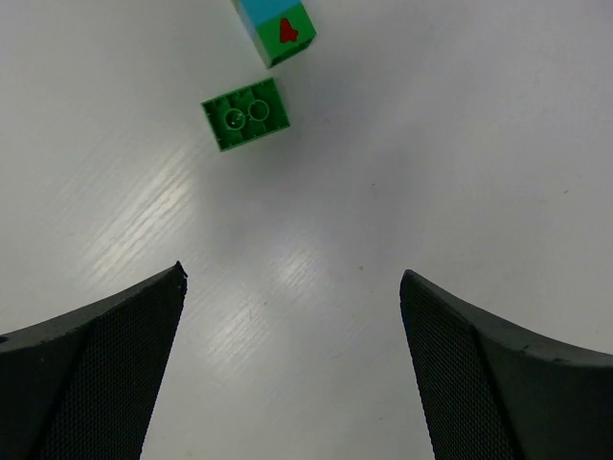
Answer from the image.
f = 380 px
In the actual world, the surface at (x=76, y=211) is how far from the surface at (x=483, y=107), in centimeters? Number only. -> 30.0
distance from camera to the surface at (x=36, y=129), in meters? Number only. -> 0.235
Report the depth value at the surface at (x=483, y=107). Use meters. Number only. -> 0.280
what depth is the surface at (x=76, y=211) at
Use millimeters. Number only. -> 250
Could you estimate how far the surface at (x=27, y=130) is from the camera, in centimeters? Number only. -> 23.5
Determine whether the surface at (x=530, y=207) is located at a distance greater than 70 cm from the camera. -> Nope
